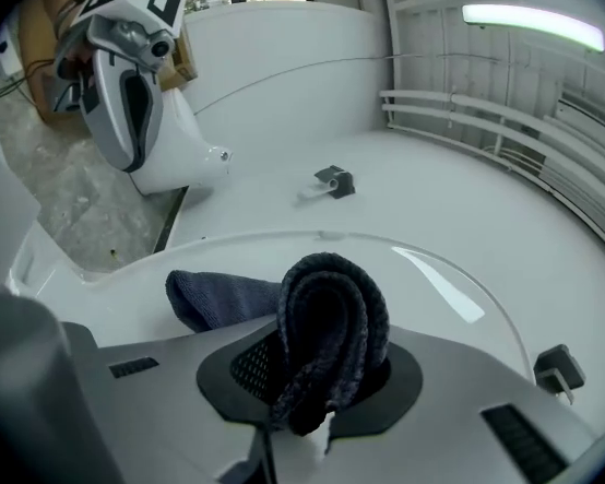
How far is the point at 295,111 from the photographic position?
135.8 centimetres

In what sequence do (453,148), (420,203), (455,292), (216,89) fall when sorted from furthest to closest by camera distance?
(453,148) → (216,89) → (420,203) → (455,292)

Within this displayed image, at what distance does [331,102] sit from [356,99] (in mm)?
357

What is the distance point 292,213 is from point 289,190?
0.769 feet

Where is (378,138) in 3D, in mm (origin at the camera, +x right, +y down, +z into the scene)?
(811, -1115, 1478)

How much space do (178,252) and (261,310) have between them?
4.56 inches

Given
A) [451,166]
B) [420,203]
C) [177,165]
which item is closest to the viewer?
[420,203]

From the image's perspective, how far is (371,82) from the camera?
137.8cm

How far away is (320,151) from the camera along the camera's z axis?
1352mm

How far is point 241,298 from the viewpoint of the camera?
11.9cm

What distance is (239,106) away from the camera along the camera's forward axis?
116.3 centimetres

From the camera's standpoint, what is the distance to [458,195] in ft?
2.067

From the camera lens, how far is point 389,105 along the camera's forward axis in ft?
4.806

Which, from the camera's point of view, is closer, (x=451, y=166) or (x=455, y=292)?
(x=455, y=292)

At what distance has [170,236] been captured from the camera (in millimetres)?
833

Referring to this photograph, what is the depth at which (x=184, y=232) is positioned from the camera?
83.1cm

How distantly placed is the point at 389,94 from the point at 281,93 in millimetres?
1284

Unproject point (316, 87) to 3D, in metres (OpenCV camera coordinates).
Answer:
(0.118, -1.549, 1.271)

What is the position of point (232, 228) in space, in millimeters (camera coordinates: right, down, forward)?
(-334, -59, 752)

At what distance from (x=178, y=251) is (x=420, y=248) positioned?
0.277 m

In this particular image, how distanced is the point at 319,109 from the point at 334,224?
152.3cm

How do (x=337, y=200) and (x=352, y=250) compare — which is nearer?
(x=352, y=250)
